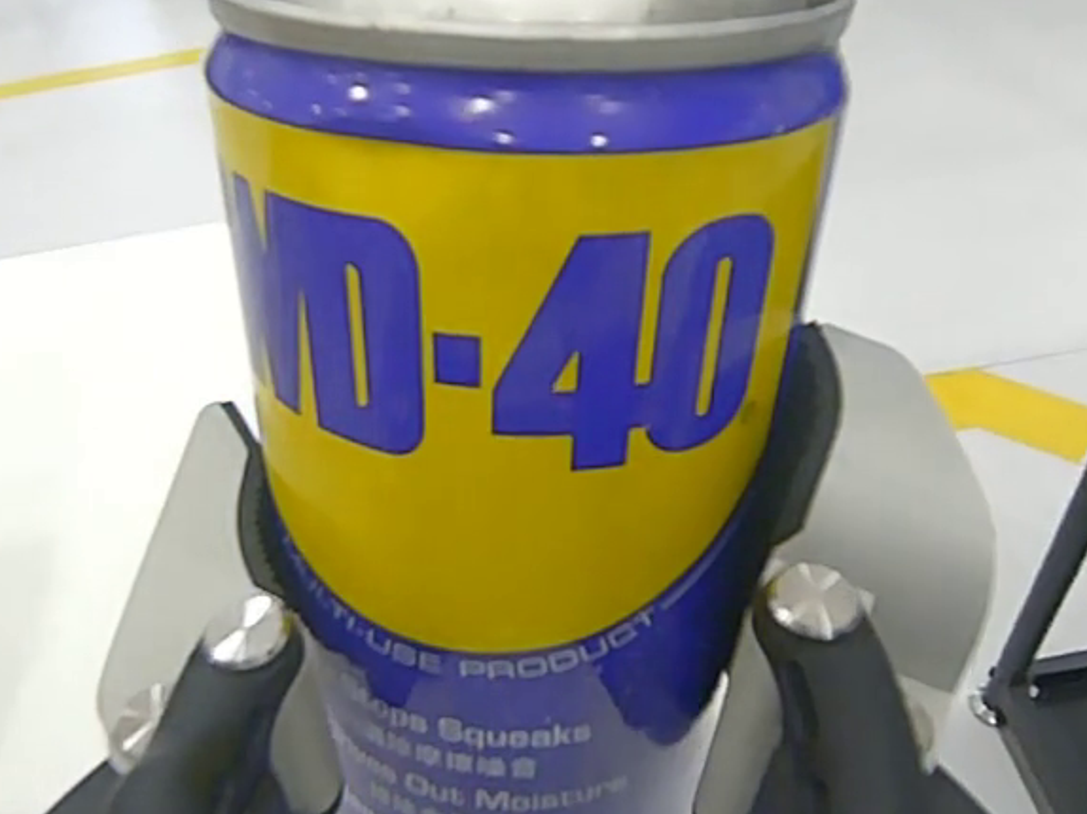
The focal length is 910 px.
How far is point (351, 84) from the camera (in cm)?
6.9
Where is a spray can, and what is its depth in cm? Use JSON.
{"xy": [523, 86], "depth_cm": 6.8}
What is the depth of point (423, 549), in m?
0.087
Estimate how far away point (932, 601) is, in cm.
8.5
